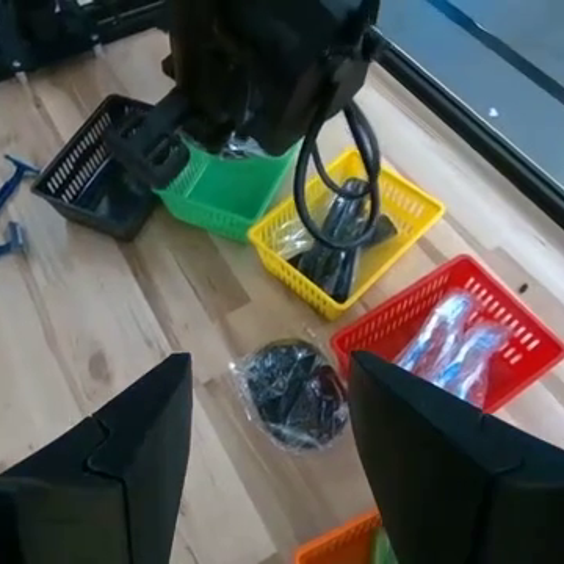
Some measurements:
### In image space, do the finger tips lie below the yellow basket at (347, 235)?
yes

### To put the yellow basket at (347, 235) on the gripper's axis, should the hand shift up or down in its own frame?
down

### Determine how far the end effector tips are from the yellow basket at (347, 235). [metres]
0.400 m

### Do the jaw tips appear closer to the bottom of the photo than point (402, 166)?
yes

